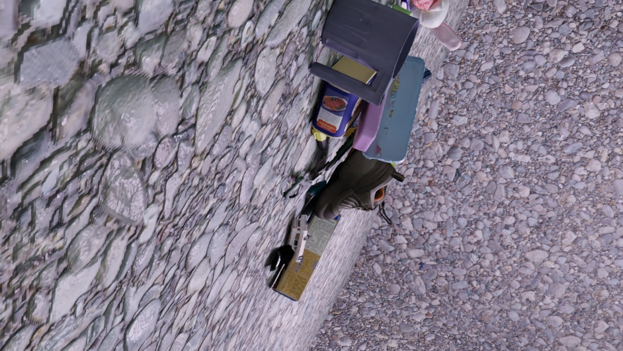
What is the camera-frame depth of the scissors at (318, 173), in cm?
104.5
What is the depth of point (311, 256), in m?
1.255
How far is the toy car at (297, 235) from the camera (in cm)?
118.2
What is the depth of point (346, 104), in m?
0.910
